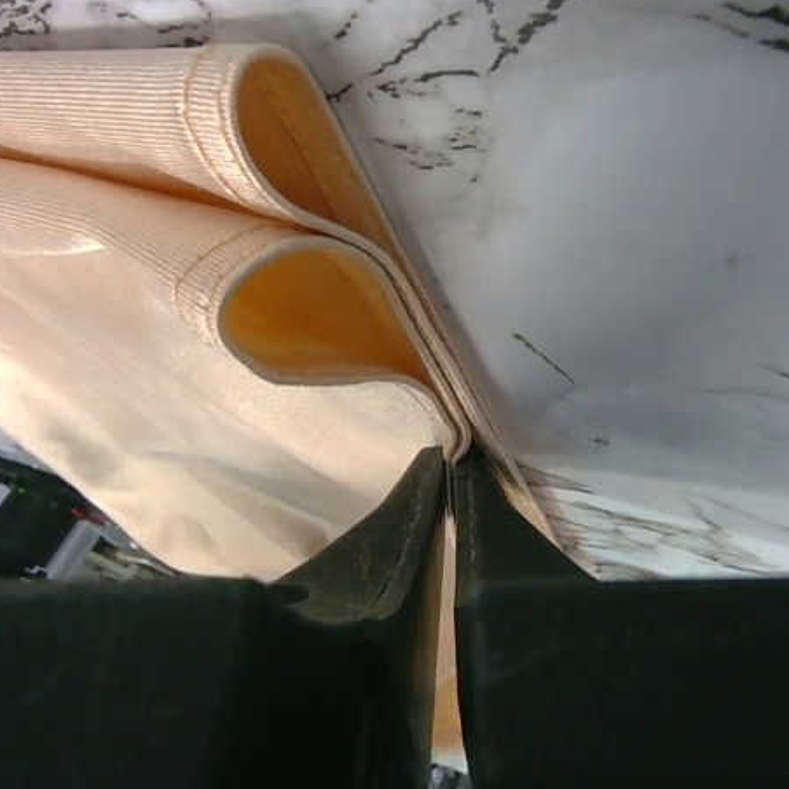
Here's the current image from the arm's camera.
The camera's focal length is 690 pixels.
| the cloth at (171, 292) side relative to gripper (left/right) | left |
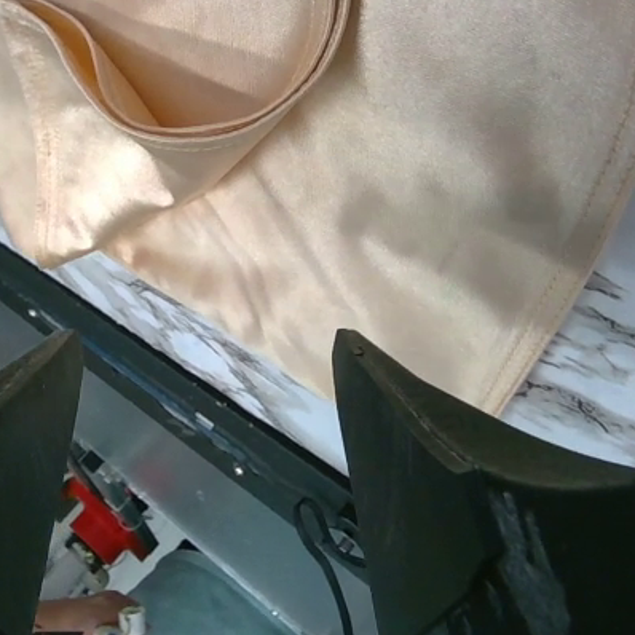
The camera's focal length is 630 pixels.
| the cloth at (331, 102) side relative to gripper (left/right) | right |
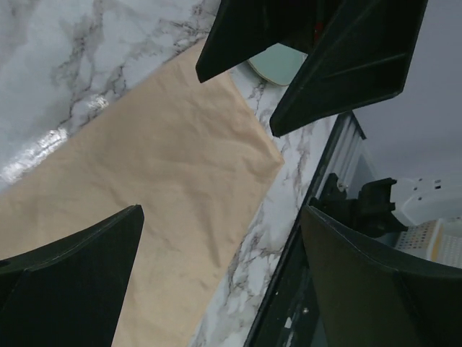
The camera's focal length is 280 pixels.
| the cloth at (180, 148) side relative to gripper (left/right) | left |
